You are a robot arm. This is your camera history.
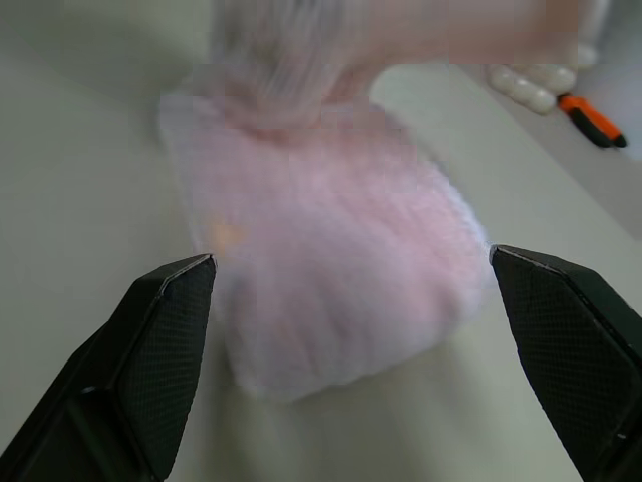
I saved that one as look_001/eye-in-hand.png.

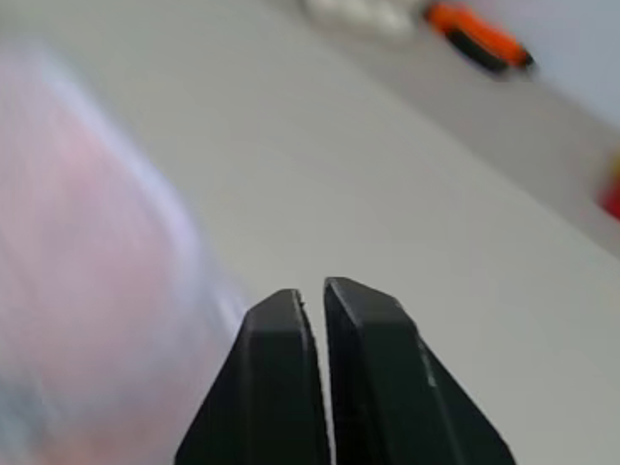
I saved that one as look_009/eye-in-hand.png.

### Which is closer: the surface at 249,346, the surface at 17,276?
Of the surface at 249,346 and the surface at 17,276, the one in front from the camera's view is the surface at 249,346.

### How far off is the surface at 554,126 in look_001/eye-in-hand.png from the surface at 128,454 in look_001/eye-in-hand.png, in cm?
Taking depth into account, the surface at 128,454 in look_001/eye-in-hand.png and the surface at 554,126 in look_001/eye-in-hand.png are 52.8 cm apart.

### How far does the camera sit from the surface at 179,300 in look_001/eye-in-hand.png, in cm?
The camera sees the surface at 179,300 in look_001/eye-in-hand.png at a depth of 7.9 cm.

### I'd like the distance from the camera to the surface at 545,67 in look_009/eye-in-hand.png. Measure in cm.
The surface at 545,67 in look_009/eye-in-hand.png lies at roughly 55.7 cm from the camera.

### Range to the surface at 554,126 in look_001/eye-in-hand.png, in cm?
Relative to the camera, the surface at 554,126 in look_001/eye-in-hand.png sits at a depth of 45.7 cm.

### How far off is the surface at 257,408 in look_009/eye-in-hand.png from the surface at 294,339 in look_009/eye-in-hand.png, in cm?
The surface at 294,339 in look_009/eye-in-hand.png and the surface at 257,408 in look_009/eye-in-hand.png sit about 1.3 cm from each other.

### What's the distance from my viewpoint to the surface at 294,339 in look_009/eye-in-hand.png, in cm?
The surface at 294,339 in look_009/eye-in-hand.png has a depth from the camera of 7.7 cm.

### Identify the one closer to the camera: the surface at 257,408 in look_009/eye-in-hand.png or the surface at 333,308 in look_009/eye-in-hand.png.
Checking the surface at 257,408 in look_009/eye-in-hand.png against the surface at 333,308 in look_009/eye-in-hand.png, the one with less depth is the surface at 257,408 in look_009/eye-in-hand.png.

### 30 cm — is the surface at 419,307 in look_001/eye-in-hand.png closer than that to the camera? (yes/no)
yes

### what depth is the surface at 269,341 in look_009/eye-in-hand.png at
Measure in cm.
The image puts the surface at 269,341 in look_009/eye-in-hand.png at a depth of 7.7 cm.

